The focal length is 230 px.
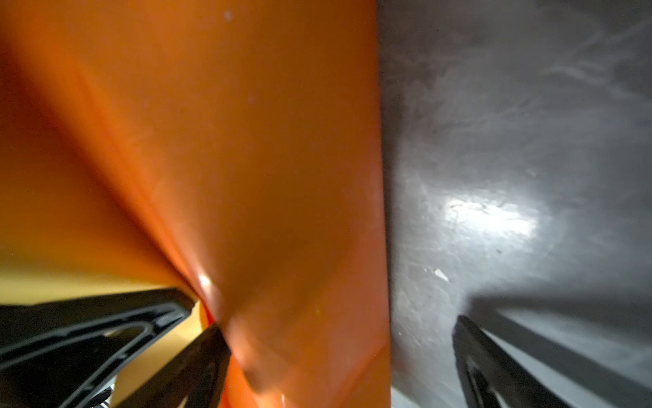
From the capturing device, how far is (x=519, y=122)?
0.059 m

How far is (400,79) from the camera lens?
2.94 inches

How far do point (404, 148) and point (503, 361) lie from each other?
6.8cm

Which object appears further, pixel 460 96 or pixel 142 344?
pixel 142 344

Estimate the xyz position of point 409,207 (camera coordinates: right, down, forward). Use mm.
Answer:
(30, 3, 93)

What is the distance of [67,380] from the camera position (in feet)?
0.244

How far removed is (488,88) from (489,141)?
0.013 m

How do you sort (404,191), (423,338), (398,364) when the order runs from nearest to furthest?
(404,191)
(423,338)
(398,364)

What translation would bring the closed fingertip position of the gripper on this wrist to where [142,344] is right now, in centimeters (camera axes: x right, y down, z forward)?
(-8.3, 0.8, 0.2)

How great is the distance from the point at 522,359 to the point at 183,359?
0.120m

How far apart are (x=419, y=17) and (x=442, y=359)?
138mm

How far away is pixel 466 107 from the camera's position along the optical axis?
65mm

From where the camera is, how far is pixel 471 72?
0.061 m

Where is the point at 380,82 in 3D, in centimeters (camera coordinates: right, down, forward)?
(1.6, -3.8, 8.0)

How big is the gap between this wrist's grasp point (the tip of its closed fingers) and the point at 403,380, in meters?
0.094

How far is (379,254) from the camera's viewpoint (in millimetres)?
105

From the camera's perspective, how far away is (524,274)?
73 mm

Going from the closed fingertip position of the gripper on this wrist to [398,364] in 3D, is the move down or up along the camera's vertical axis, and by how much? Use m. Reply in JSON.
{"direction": "down", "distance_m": 0.049}

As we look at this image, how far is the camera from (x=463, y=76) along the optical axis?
63 mm

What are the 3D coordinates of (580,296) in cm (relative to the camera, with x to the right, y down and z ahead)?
(6.9, 2.6, 6.4)

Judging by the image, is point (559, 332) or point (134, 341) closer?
point (559, 332)

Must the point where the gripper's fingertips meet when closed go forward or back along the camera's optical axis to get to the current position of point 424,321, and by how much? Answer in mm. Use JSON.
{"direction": "forward", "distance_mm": 18}

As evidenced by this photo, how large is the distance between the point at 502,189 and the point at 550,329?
0.047m

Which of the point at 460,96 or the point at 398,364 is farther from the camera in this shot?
the point at 398,364

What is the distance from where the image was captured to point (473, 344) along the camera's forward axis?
0.077 metres

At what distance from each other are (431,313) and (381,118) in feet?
0.284

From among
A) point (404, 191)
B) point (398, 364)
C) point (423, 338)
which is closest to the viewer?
point (404, 191)
